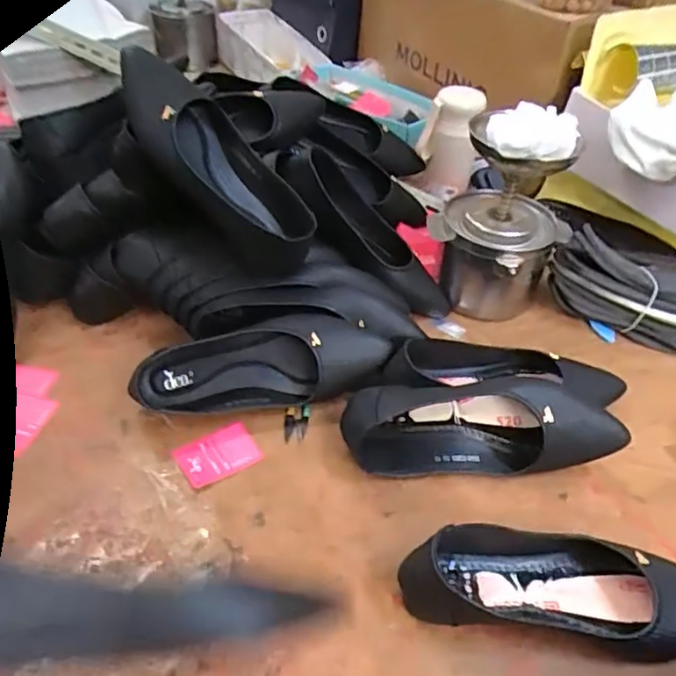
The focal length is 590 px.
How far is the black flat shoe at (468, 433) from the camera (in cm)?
57.5
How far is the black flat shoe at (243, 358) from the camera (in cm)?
62.4
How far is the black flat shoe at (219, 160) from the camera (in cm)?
64.5
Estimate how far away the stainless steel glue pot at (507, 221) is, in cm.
76.3
